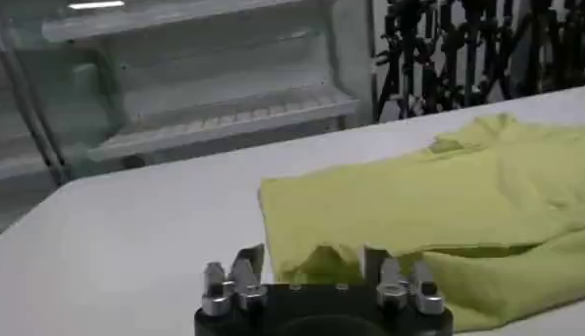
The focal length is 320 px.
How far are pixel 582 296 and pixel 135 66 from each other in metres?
1.43

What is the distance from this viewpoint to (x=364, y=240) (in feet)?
1.03

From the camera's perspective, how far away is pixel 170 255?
34.9 cm

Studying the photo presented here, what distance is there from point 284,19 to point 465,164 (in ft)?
3.53

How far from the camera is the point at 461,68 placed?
4.082 ft

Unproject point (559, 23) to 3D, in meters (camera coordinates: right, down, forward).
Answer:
(1.021, -0.555, 1.244)

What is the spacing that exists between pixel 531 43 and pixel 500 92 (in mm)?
249

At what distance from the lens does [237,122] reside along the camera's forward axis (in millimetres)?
1058

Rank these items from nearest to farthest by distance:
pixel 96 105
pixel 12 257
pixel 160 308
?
pixel 160 308 → pixel 12 257 → pixel 96 105

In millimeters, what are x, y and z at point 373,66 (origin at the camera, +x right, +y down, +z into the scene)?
(235, -294, 941)

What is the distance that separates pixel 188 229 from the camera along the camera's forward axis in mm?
391

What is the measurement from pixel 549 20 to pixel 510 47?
14.8 cm

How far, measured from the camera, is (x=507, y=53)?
4.456 feet

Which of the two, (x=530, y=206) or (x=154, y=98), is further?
(x=154, y=98)

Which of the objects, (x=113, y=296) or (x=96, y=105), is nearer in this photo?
(x=113, y=296)

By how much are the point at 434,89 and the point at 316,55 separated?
499 millimetres

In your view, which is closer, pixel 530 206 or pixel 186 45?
pixel 530 206

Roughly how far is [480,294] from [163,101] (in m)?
1.35

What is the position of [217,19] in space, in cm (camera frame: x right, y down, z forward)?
(-29.4, -58.0, 126.9)

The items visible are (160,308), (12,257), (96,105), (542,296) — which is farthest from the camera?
(96,105)

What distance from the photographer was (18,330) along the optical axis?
27.8 cm

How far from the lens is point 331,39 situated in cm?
127.1

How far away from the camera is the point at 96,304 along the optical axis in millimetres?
294
